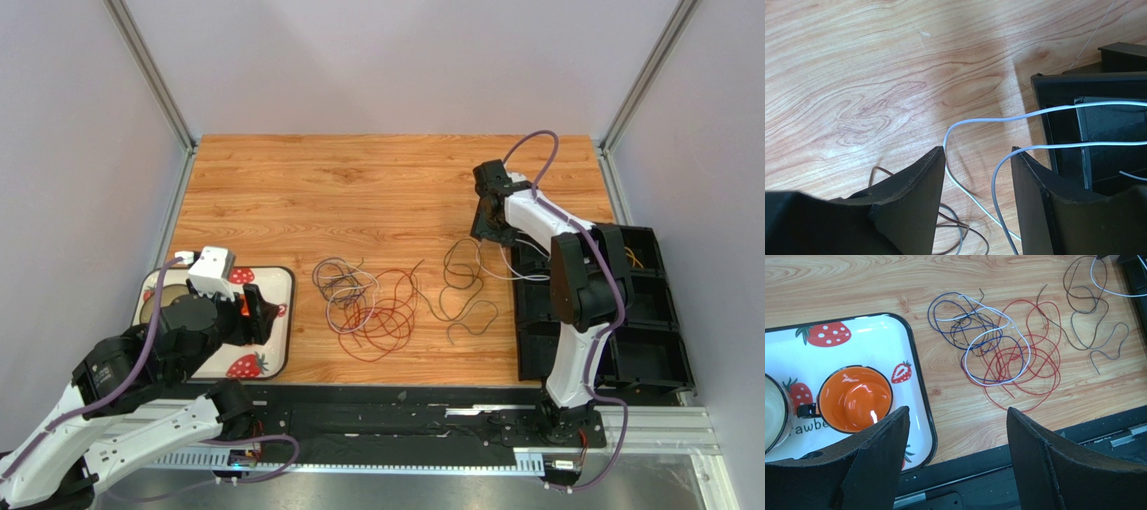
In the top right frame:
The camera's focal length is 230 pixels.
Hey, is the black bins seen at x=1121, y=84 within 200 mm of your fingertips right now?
yes
